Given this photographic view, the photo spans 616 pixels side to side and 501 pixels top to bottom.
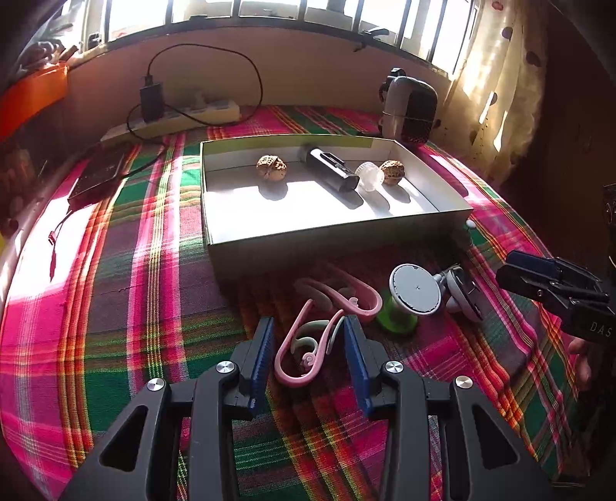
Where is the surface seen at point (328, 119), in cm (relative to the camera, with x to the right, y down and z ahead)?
(4.2, -28.8, 41.9)

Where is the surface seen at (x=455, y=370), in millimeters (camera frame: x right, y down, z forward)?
(98, 72, 124)

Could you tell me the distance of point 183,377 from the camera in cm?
10.2

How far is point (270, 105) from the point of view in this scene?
44.7 centimetres

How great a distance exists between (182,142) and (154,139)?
0.233ft

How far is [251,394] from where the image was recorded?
0.07m

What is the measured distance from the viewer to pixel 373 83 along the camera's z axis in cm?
47.7

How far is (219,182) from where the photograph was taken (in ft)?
0.69

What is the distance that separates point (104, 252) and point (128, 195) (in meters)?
0.08

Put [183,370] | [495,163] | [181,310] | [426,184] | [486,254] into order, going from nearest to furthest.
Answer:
1. [183,370]
2. [181,310]
3. [486,254]
4. [426,184]
5. [495,163]

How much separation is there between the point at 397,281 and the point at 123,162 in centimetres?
33.7

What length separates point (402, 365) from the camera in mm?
77

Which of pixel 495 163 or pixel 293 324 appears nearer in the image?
pixel 293 324

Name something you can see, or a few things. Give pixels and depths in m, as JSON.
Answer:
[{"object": "black cylinder", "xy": [330, 171], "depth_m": 0.220}, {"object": "pink ear-hook clip", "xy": [296, 358], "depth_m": 0.117}, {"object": "translucent cap", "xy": [369, 175], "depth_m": 0.226}, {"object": "shallow white box", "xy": [335, 231], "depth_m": 0.142}]

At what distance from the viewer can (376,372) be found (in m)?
0.07

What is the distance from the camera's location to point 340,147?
0.851 ft

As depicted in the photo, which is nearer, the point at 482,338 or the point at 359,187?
the point at 482,338

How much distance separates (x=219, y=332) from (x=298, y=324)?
0.04 meters
